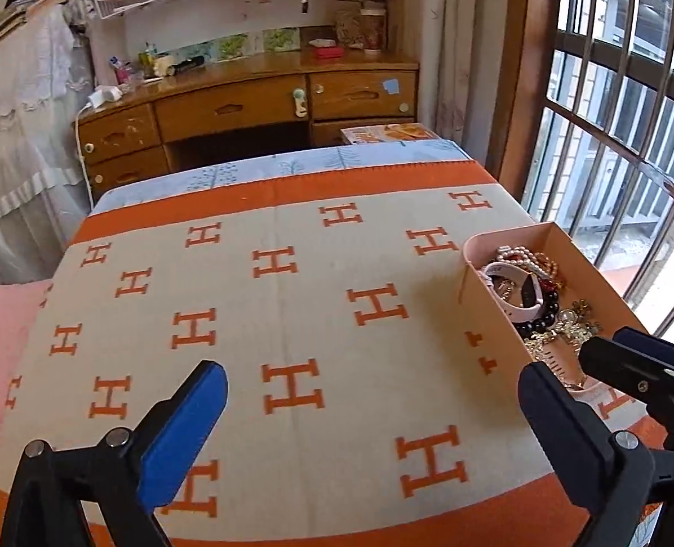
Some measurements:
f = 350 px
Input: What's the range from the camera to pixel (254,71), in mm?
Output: 924 mm
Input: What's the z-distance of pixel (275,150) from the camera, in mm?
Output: 1116 mm
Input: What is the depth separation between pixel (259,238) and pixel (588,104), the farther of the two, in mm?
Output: 175 mm
